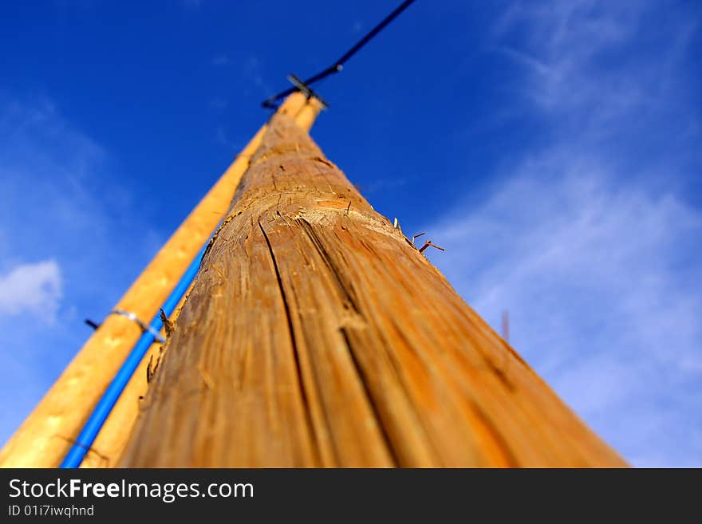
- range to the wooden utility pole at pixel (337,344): 13.6 in.
